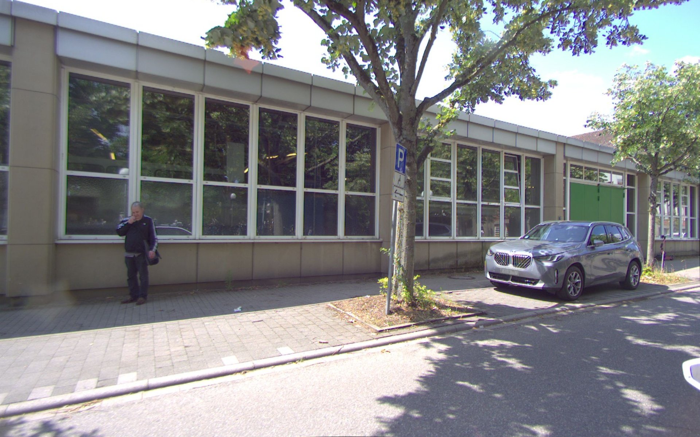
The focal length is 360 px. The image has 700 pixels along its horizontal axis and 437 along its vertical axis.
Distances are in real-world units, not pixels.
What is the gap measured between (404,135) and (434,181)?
6248mm

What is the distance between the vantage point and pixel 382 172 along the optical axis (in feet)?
32.5

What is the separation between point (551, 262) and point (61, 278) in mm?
9335

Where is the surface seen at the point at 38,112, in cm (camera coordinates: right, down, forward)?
(-530, -176, 605)

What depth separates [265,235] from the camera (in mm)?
9662

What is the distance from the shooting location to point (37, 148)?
604cm

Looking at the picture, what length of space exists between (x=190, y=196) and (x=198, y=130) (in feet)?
4.51

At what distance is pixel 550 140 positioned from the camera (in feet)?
43.9

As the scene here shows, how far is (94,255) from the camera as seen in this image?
6.73 m

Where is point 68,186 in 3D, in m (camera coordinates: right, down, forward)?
(-5.25, -0.61, 6.64)

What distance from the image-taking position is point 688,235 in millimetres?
21365

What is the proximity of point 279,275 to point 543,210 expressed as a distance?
420 inches

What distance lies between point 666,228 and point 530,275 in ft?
60.4

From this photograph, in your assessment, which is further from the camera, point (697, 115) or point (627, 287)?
point (697, 115)

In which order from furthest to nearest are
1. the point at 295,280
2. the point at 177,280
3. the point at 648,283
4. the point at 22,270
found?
the point at 648,283 > the point at 295,280 > the point at 177,280 > the point at 22,270

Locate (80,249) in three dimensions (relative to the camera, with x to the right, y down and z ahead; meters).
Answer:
(-5.01, 0.50, 6.61)

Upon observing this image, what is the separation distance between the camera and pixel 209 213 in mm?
8960

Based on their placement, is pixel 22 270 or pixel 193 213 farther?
pixel 193 213

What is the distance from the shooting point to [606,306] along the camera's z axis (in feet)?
23.0

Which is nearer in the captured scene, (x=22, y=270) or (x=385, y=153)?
(x=22, y=270)

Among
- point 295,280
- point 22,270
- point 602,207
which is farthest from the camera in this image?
point 602,207

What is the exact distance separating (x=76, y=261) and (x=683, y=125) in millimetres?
14782

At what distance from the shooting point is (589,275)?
7851 millimetres
